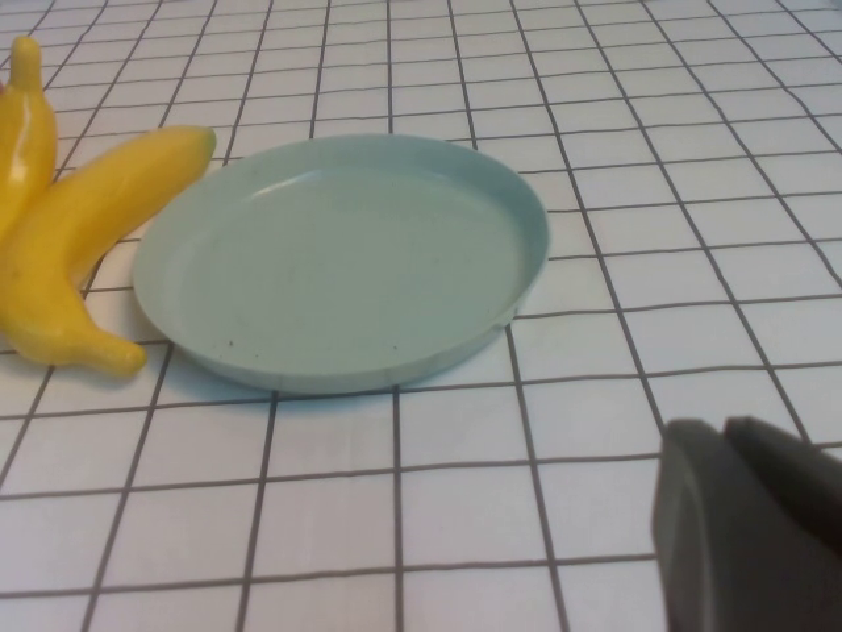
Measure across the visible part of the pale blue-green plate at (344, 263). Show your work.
True span ≈ 18.0 cm
Edge pixels: (136, 264), (542, 264)
Span in the image = 542 - 136 = 406 px
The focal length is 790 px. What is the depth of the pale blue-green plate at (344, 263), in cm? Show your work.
Distance = focal length · true span / span in the image = 790 · 18.0 / 406 = 35.0 cm
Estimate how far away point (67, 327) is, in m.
0.312
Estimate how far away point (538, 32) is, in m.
0.579
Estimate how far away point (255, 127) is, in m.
0.479
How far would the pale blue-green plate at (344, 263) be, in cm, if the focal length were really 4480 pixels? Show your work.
Distance = focal length · true span / span in the image = 4480 · 18.0 / 406 = 198.6 cm
